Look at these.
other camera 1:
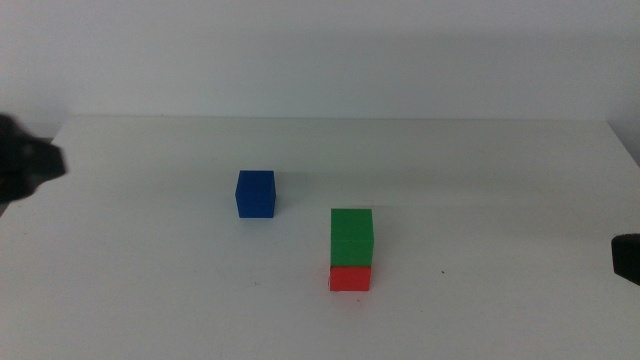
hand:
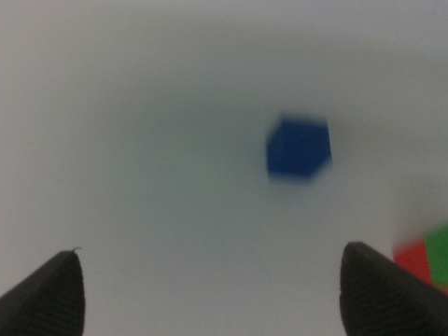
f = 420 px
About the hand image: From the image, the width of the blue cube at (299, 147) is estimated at seven centimetres.
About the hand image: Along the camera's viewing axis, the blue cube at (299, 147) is forty-three centimetres out.
